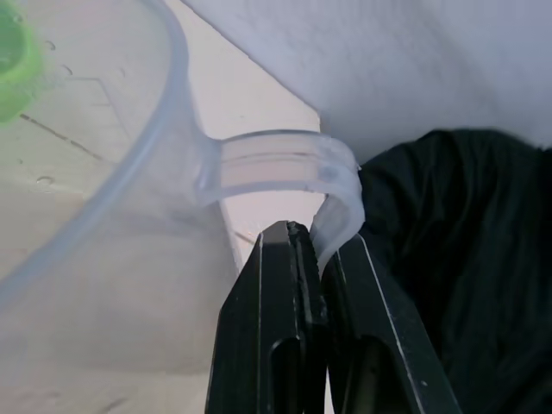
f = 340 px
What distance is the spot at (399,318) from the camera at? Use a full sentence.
The estimated depth of the spot at (399,318) from the camera is 6.0 centimeters.
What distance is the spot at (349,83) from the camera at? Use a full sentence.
The estimated depth of the spot at (349,83) from the camera is 62.9 centimeters.
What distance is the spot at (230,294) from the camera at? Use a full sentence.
The estimated depth of the spot at (230,294) from the camera is 6.5 centimeters.
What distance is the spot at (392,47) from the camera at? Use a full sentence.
The estimated depth of the spot at (392,47) from the camera is 57.6 centimeters.
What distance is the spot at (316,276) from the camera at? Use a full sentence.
The estimated depth of the spot at (316,276) from the camera is 6.7 centimeters.
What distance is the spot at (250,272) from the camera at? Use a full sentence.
The estimated depth of the spot at (250,272) from the camera is 6.6 centimeters.
